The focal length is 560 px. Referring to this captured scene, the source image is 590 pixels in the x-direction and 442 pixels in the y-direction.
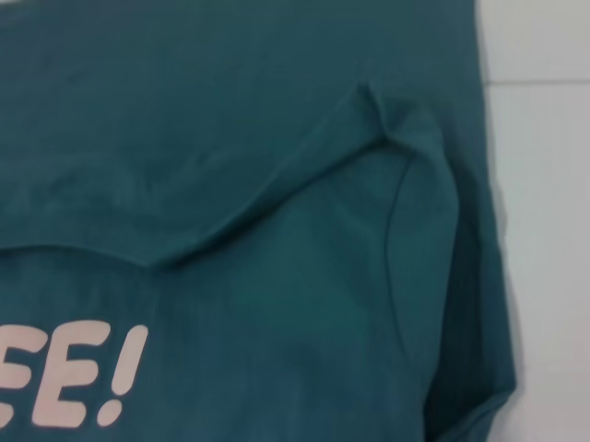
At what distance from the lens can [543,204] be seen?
30.7 centimetres

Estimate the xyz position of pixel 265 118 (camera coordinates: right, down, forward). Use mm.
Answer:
(-24, -71, 378)

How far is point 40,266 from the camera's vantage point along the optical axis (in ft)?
1.123

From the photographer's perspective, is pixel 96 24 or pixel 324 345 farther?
pixel 96 24

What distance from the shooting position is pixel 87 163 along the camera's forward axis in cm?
38.2

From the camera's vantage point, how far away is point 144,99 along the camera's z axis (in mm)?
411

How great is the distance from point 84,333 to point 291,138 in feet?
0.558

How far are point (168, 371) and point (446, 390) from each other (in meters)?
0.139

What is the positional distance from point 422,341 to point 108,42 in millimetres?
350

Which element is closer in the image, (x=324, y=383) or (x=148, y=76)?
(x=324, y=383)

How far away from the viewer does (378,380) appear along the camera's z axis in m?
0.265

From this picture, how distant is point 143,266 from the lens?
32.6 centimetres

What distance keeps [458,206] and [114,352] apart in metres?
0.202

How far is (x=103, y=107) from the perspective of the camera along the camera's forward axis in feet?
1.357

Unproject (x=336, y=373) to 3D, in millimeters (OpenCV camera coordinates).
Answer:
(17, 73, 270)

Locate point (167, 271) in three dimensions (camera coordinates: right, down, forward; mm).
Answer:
(-77, 28, 322)

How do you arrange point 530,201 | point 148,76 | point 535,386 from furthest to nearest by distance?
point 148,76 → point 530,201 → point 535,386

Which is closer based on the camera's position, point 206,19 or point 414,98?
point 414,98

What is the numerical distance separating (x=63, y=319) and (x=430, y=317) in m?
0.203

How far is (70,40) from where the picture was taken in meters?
0.470

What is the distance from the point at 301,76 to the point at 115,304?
19.8 centimetres

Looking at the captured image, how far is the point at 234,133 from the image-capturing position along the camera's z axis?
375 mm

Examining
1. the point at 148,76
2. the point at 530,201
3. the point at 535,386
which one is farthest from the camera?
the point at 148,76
